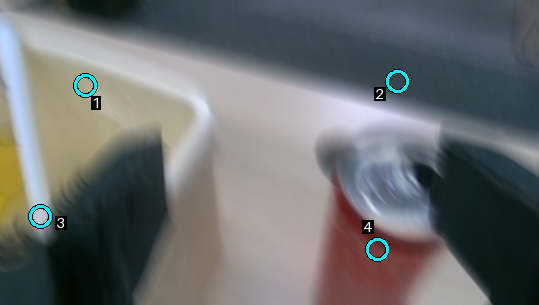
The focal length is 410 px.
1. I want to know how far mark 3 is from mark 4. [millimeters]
184 millimetres
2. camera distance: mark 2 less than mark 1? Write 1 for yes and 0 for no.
0
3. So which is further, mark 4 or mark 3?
mark 3
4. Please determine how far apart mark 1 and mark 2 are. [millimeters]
1275 millimetres
